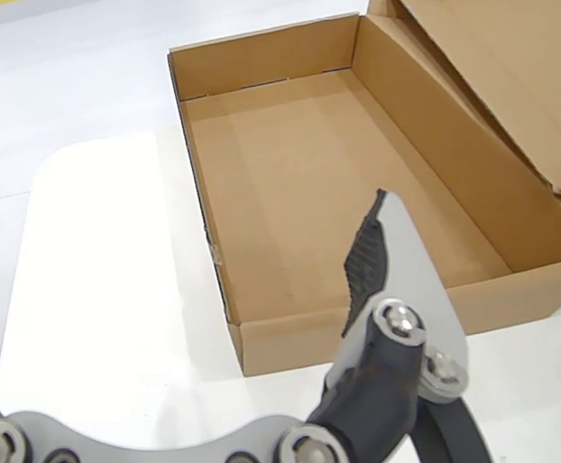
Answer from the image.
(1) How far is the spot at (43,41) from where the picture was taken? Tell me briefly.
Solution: The depth is 185.5 centimetres.
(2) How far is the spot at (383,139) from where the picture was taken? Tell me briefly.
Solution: The depth is 45.0 centimetres.
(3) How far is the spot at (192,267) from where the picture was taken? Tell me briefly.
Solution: The depth is 35.6 centimetres.
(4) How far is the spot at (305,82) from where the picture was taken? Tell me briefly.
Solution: The depth is 50.2 centimetres.
